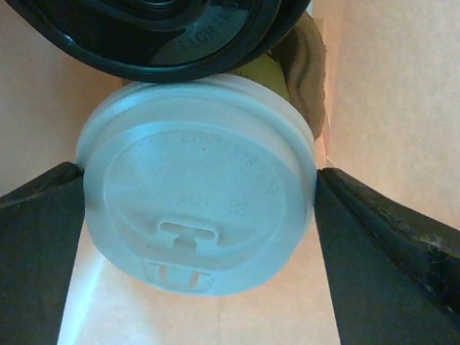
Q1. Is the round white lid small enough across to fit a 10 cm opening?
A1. Yes

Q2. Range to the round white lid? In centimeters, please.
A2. I'd say 12.5 cm.

